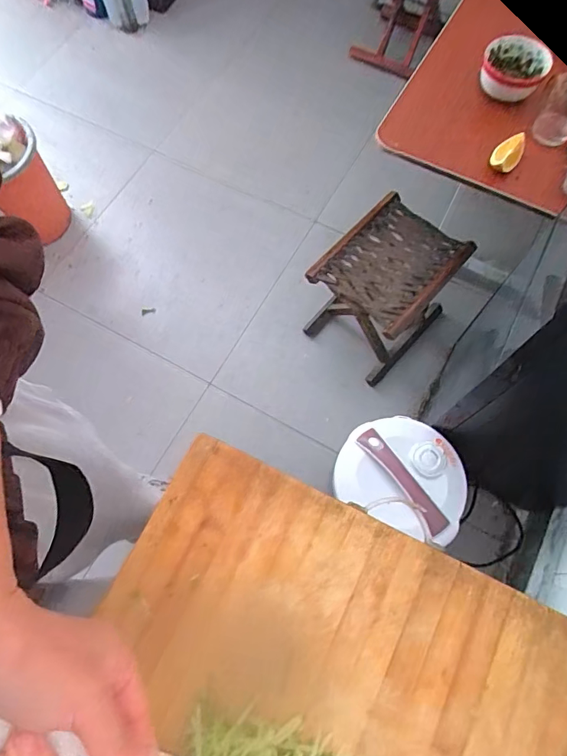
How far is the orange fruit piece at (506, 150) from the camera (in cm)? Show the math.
Endpoints: (524, 133), (490, 167)
Physical size ≈ 9.2 cm
Size in the image = sqrt((524 - 490)^2 + (167 - 133)^2) = 48 px
Focal length ≈ 470 px
Distance = focal length * physical size / size in the image = 470 * 9.2 / 48 = 90.1 cm
